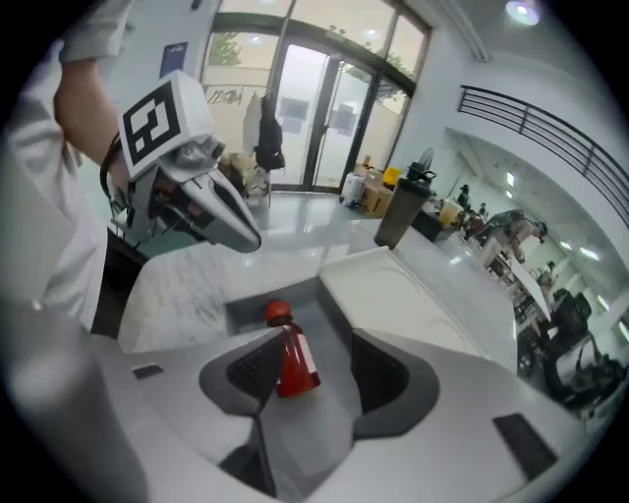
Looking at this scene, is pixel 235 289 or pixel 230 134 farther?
pixel 230 134

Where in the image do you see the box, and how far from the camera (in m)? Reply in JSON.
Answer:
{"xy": [393, 294], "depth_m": 0.190}

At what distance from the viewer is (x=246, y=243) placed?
0.552 ft

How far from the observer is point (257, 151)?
162.8cm

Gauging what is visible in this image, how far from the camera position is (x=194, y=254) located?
9.95 inches

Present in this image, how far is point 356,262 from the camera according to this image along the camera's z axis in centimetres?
21.7

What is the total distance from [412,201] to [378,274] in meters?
0.22

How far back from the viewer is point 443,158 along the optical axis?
113.72 inches

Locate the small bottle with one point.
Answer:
(292, 358)

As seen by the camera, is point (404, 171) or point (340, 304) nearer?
point (340, 304)

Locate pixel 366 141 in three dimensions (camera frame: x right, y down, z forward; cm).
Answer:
(95.1, -220.5, 241.7)

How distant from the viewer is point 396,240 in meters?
0.38

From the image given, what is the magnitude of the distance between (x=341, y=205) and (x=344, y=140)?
3.987 feet

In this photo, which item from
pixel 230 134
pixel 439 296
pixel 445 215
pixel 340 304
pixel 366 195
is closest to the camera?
pixel 340 304

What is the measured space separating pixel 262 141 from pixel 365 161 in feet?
5.85

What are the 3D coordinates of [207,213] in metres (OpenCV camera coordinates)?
(-0.126, -0.048, 0.146)

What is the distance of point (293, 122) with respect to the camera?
1.84 metres

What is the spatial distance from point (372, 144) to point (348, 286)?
3.42 meters

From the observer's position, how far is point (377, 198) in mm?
2364
